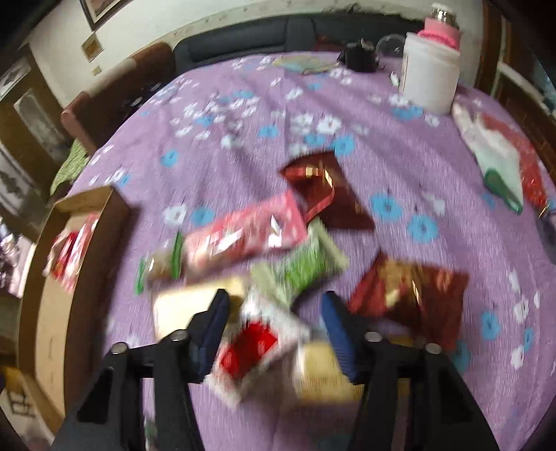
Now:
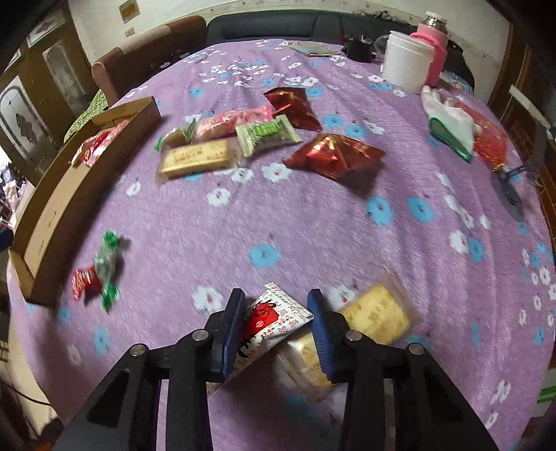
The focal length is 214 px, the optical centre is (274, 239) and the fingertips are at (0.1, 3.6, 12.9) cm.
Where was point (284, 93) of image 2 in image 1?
[313, 171]
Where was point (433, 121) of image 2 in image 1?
[490, 174]
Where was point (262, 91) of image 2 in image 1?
[266, 155]
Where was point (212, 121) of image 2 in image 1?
[208, 239]
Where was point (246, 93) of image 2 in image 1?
[242, 162]
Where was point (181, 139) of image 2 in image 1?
[168, 276]
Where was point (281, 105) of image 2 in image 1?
[311, 194]
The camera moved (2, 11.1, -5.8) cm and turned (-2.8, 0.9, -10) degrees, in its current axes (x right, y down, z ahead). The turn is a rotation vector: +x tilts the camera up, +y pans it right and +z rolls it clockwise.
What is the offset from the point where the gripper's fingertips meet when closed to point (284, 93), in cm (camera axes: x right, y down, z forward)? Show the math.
Same point in image 1: (313, 171)
Lens distortion: too large to triangulate
Depth ≈ 19.0 cm
Right of the camera ≈ 1.0 cm
Down from the camera ≈ -15.7 cm
From the fingertips = (right, down, depth) - fingertips = (1.0, -15.7, 19.0) - (0.1, 3.6, 12.9) = (0.9, -19.3, 6.1) cm
Would closing now pinch that exact spot? no
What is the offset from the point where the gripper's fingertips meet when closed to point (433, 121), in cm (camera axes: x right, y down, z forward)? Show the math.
Same point in image 1: (490, 174)
Lens distortion: too large to triangulate
Depth ≈ 17.4 cm
Right of the camera ≈ 19.2 cm
Down from the camera ≈ -14.3 cm
From the fingertips = (right, down, depth) - fingertips = (19.2, -14.3, 17.4) - (0.1, 3.6, 12.9) = (19.1, -17.9, 4.5) cm
Would closing now pinch that exact spot? no
